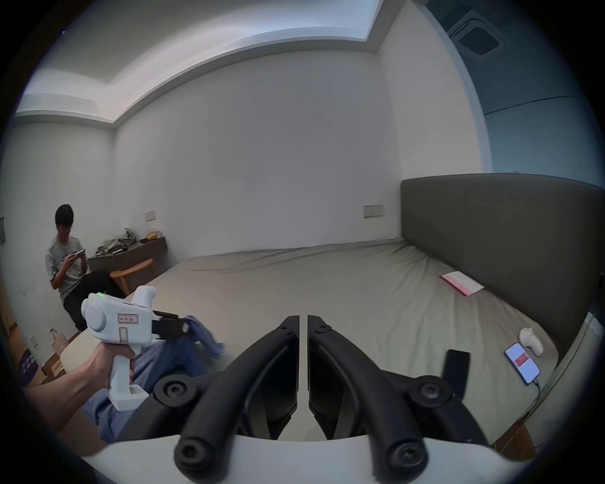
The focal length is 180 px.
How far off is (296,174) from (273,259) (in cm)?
67.3

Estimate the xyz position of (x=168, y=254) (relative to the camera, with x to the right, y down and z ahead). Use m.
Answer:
(-1.396, 0.129, 1.524)

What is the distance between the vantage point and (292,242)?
145.1cm

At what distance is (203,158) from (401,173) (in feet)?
5.551

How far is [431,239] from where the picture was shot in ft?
3.094

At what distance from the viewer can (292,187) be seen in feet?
4.421

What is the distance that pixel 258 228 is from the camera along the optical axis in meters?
1.431

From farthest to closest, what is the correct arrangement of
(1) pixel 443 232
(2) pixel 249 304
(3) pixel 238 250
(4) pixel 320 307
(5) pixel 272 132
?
(3) pixel 238 250, (5) pixel 272 132, (1) pixel 443 232, (2) pixel 249 304, (4) pixel 320 307

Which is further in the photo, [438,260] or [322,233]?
[322,233]

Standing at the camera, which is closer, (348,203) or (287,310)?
(287,310)

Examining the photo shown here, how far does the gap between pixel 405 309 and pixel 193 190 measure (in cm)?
172.0

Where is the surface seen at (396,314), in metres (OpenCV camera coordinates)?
(0.334, 0.256, 0.548)

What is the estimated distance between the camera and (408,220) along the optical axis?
1219 mm

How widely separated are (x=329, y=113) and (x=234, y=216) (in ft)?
3.765

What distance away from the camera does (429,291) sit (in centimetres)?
62.4

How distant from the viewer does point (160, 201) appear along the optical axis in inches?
54.77

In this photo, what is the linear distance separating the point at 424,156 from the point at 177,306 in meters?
1.712

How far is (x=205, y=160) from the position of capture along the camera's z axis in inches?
51.16

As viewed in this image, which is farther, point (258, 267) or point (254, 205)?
point (254, 205)

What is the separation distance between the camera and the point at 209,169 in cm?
131.9

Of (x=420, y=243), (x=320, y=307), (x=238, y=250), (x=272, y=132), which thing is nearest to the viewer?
(x=320, y=307)

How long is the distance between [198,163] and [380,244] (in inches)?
66.13

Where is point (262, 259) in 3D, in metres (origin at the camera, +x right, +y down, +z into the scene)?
(-0.288, 0.125, 1.257)
